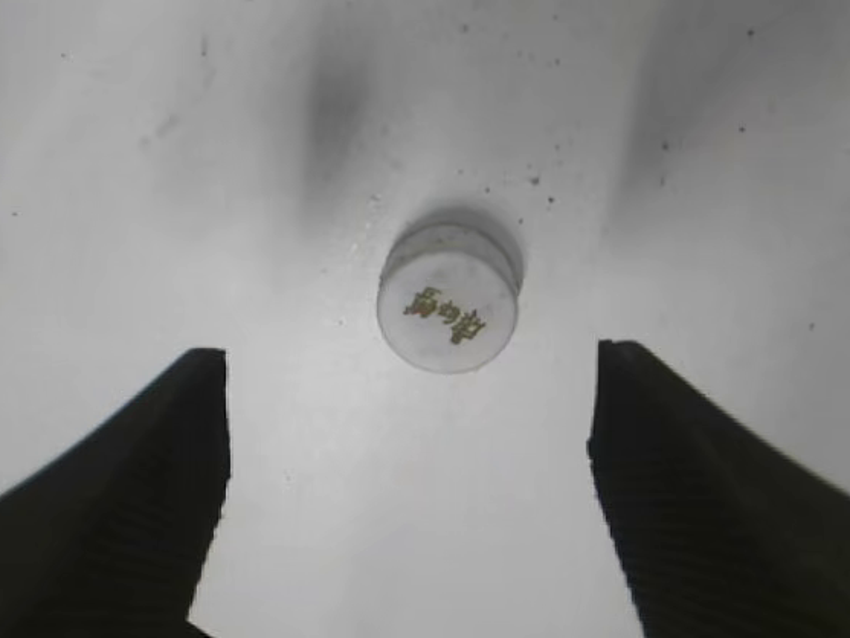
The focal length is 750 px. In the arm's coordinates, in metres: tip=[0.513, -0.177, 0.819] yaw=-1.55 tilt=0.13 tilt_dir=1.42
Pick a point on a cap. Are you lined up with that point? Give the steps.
Cap: at (449, 306)
Going straight down, the gripper lands at: (429, 312)
Gap right in the image ≈ 0.004 m
Gap up in the image ≈ 0.002 m
Image right, in the arm's axes = (cos(yaw), sin(yaw)) = (cos(-1.55), sin(-1.55)) = (0.021, -1.000)
Image up, in the arm's axes = (-sin(yaw), cos(yaw)) = (1.000, 0.021)
Move = gap right × image right + gap up × image up = 0.004 × (0.021, -1.000) + 0.002 × (1.000, 0.021) = (0.002, -0.004) m
Goal = tip + move = (0.513, -0.177) + (0.002, -0.004) = (0.515, -0.181) m
Distance to move = √(0.002² + (-0.004)²) = 0.004 m
Lined up (within 0.02 m)? 0.004 < 0.02, so yes
